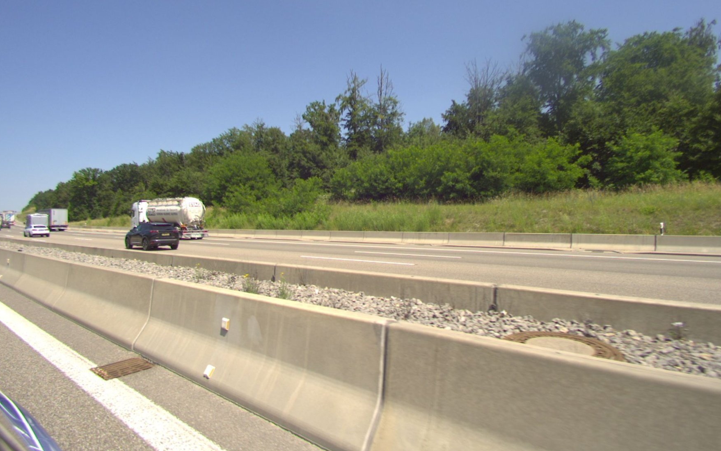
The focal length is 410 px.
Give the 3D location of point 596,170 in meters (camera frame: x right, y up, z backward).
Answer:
(22.91, 5.17, -40.42)

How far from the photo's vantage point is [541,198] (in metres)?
36.0

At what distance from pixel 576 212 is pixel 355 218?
17.3 meters

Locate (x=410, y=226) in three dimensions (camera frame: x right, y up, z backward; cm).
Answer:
(396, -8, -3258)

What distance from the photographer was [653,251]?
19.1 meters

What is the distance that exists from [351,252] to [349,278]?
10527 millimetres

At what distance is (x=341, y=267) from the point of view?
548 inches

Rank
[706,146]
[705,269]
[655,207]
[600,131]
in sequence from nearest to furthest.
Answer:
[705,269]
[655,207]
[706,146]
[600,131]

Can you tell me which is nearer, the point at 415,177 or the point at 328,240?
the point at 328,240

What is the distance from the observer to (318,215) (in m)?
40.0

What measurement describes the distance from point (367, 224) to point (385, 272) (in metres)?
22.6

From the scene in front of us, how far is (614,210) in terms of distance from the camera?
25.7 metres

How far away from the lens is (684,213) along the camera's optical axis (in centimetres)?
2321

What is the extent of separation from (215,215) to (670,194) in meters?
33.9

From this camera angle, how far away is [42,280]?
8.02 m

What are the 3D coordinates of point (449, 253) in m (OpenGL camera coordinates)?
(4.31, -1.31, -19.95)

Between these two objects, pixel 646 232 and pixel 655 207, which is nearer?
pixel 646 232

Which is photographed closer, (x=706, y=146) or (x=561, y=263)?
(x=561, y=263)

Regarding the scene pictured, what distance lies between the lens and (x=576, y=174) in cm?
3480

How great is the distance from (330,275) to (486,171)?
97.1ft

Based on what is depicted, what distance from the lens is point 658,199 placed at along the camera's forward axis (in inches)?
989

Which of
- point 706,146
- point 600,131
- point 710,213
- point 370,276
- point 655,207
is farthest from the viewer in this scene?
point 600,131

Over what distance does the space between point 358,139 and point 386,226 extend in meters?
47.5
